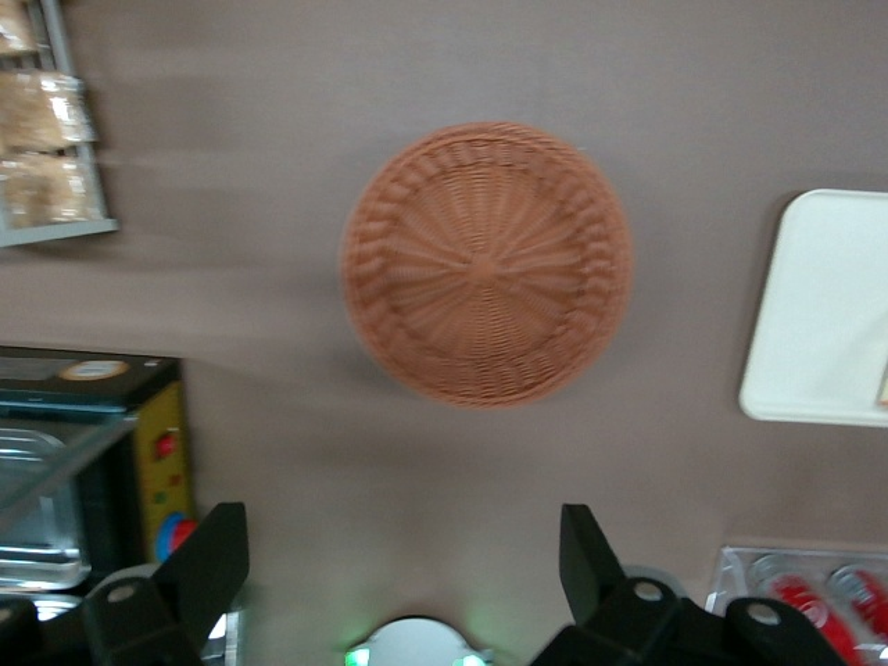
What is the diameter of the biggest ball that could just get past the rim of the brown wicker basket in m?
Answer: 0.275 meters
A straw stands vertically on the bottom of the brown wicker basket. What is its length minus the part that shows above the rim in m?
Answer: 0.048 meters
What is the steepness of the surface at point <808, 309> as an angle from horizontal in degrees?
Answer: 0°
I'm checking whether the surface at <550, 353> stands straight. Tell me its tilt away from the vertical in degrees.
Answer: 46°
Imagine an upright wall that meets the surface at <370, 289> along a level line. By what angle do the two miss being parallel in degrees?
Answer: 36°
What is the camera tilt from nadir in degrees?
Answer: 17°
